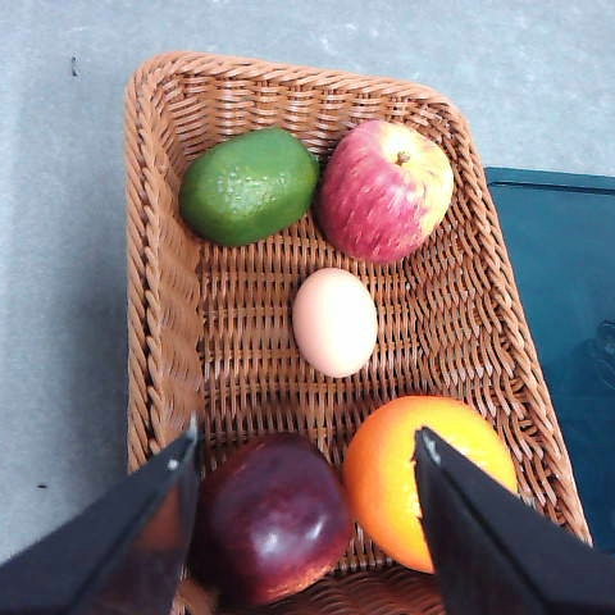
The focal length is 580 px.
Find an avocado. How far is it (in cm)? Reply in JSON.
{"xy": [250, 186], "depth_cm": 29.1}
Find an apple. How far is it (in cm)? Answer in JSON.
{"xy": [387, 188], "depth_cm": 29.6}
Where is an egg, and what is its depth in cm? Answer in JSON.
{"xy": [332, 310], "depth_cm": 29.3}
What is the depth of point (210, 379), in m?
0.299
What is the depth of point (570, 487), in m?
0.273
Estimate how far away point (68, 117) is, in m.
0.352
